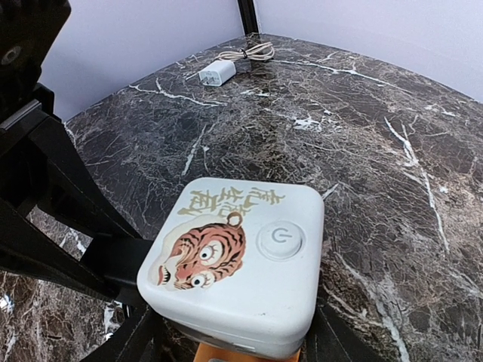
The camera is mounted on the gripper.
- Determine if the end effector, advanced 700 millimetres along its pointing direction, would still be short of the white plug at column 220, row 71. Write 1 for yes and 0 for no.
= 0
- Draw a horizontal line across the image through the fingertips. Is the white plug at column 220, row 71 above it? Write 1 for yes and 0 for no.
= 1
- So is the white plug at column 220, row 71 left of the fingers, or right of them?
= left
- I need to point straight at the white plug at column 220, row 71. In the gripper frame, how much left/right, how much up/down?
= left by 23 millimetres, up by 80 millimetres
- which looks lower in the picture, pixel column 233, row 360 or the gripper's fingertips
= pixel column 233, row 360
